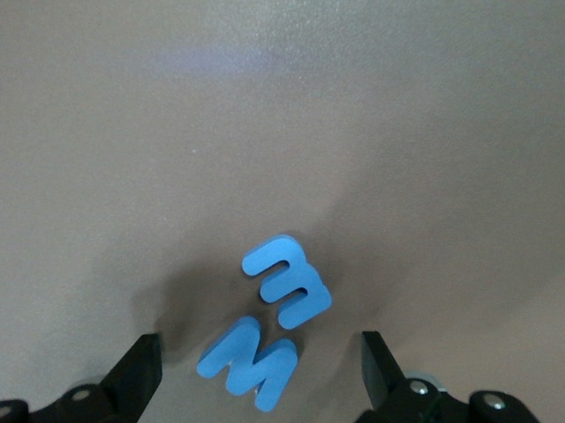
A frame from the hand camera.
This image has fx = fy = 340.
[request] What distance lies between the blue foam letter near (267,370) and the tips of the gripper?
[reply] ~2.1 centimetres.
